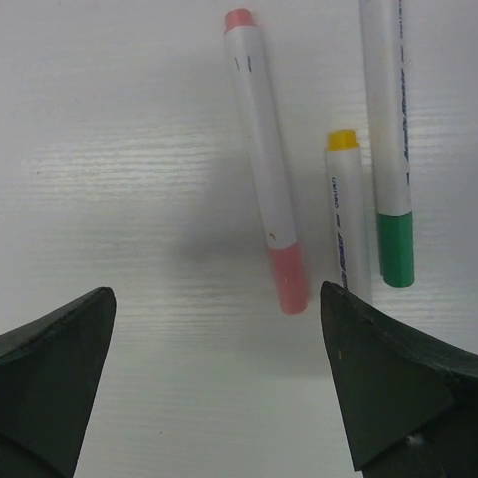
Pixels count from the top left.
Input: how far in front of the tool tip is the pink-ended pen at (242, 37), along the approach
Report lengths in inches.
Output: 2.8 inches.
Input: Side offset from my fingertips to the pink cap at (293, 289) in inches?
Output: 1.3 inches right.
Input: I need to line up with the green-ended pen at (381, 15). How far sideways in inches?
Output: 2.3 inches right.
Input: How far left/right must the TCP travel to sit in line with the pink-ended pen at (242, 37) in inches?
Output: 0.4 inches right.
